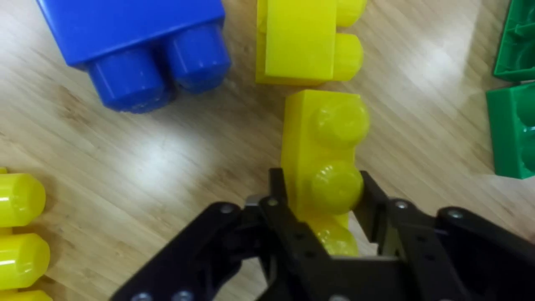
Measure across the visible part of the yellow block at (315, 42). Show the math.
True span: about 5.6 cm
Opposite edges: (257, 42), (359, 42)
Span in pixels = 359 - 257 = 102 px
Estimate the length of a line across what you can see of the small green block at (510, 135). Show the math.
True span: about 6.1 cm
Opposite edges: (510, 88), (510, 177)
Span in pixels = 177 - 88 = 89 px
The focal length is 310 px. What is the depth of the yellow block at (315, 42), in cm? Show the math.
Depth = focal length * true span / span in pixels = 310 * 5.6 / 102 = 17.0 cm
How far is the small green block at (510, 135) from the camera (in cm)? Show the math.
Depth = focal length * true span / span in pixels = 310 * 6.1 / 89 = 21.2 cm
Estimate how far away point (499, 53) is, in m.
0.209
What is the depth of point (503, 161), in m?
0.214
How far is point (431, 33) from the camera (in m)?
0.204
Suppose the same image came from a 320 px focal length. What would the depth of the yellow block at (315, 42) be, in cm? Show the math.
Depth = focal length * true span / span in pixels = 320 * 5.6 / 102 = 17.6 cm
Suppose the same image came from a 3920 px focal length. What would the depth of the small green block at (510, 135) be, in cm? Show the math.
Depth = focal length * true span / span in pixels = 3920 * 6.1 / 89 = 268.7 cm
